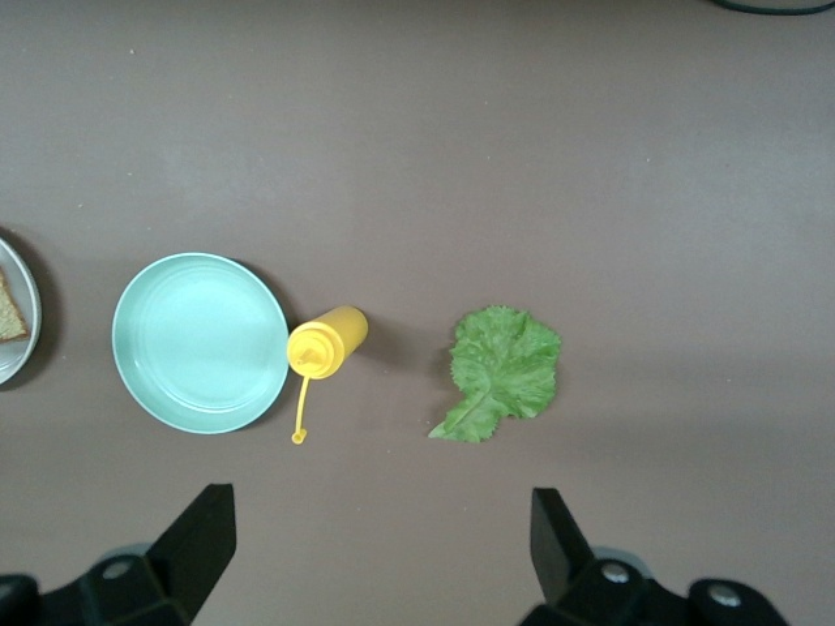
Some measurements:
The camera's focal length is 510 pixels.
Input: Is it wrong to say that the mustard bottle at (328, 344) sits left of the lettuce leaf at (499, 369) from the camera's point of view?
Output: No.
Input: If the mustard bottle at (328, 344) and the lettuce leaf at (499, 369) traded places, would the lettuce leaf at (499, 369) end up to the left or right of the mustard bottle at (328, 344)?
Output: Left.
